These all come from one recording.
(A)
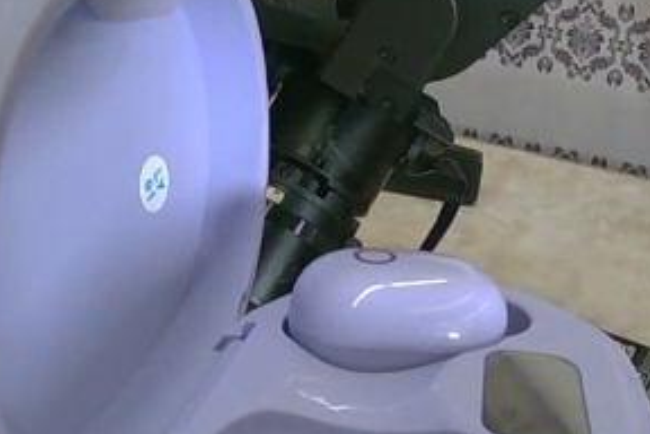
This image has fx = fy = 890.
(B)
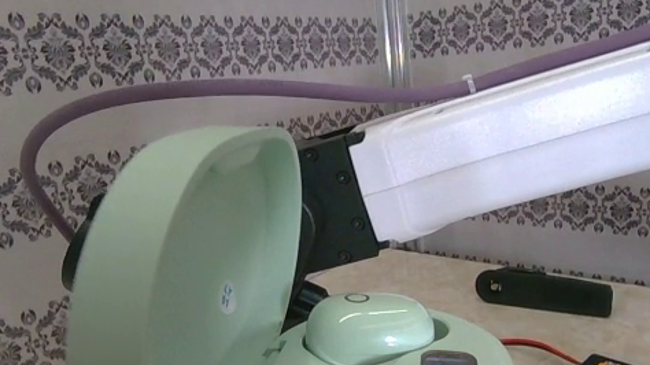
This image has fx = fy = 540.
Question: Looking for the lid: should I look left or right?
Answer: Left

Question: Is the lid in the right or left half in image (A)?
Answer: Left

